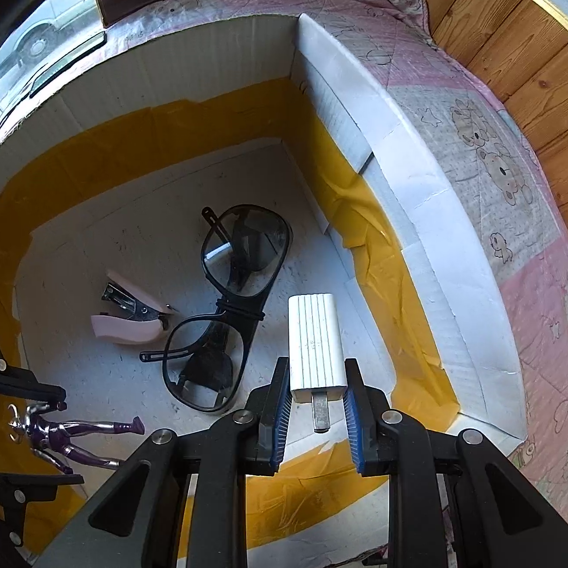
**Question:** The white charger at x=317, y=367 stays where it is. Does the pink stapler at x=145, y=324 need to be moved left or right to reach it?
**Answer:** right

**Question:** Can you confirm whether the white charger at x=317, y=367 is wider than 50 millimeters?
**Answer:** No

